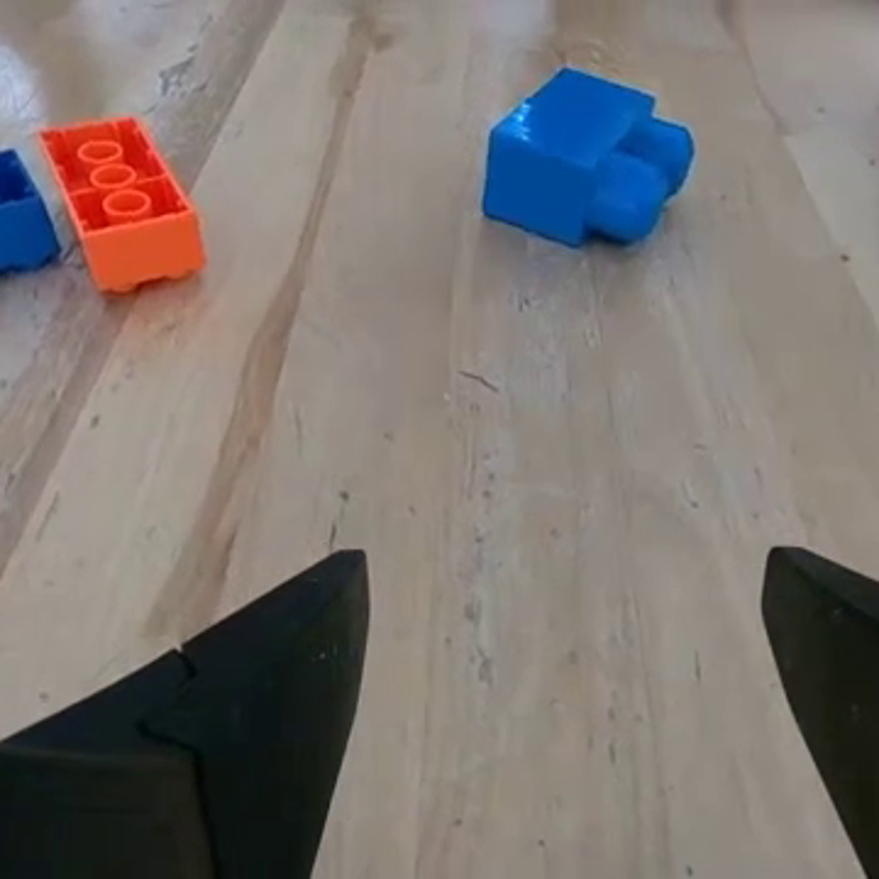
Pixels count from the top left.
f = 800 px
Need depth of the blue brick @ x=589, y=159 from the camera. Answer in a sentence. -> Seen from the camera, the blue brick @ x=589, y=159 lies at a depth of 254 mm.
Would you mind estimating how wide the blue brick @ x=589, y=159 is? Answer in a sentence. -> The blue brick @ x=589, y=159 is approximately 66 mm in width.
